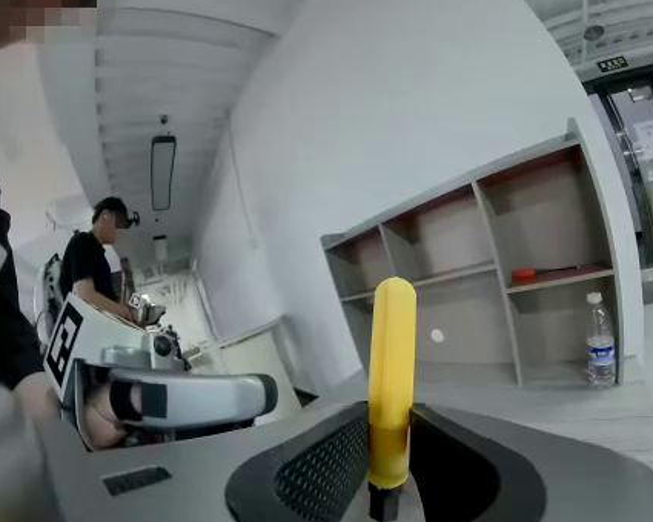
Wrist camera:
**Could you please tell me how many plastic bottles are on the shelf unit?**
There is one plastic bottle on the shelf unit.

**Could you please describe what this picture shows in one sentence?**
A wide-angle view from a gripper shows an upright yellow object between its dark jaws, with a mostly empty shelf unit on the right and people with robotic equipment on the left in a white room.

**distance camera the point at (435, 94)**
Around 60 centimetres

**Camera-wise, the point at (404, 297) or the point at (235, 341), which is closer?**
The point at (404, 297)

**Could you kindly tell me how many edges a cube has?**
Twelve edges

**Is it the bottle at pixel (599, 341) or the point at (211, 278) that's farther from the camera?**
The point at (211, 278)

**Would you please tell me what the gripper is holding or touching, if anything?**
It appears to be holding an upright yellow object with a rounded top, which looks like a tool handle.

